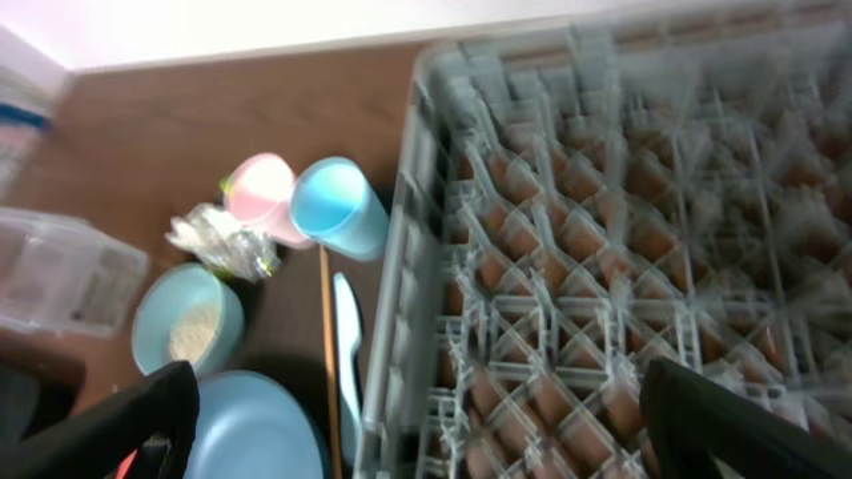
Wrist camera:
Which is the closer one to the gripper tips, the pink cup at x=261, y=181 or the dishwasher rack at x=622, y=212?
Answer:
dishwasher rack
How far are you from the light blue cup at x=356, y=232? Measure from the fingertips. In m, please. Number only.
Answer:
0.300
